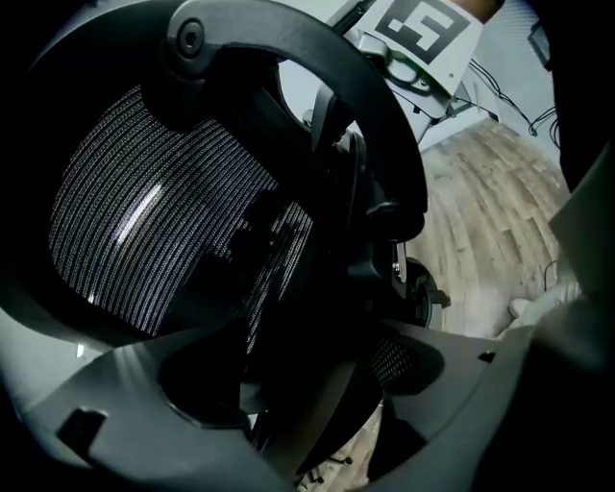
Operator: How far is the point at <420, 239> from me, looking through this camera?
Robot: Somewhere near 99.7 centimeters.
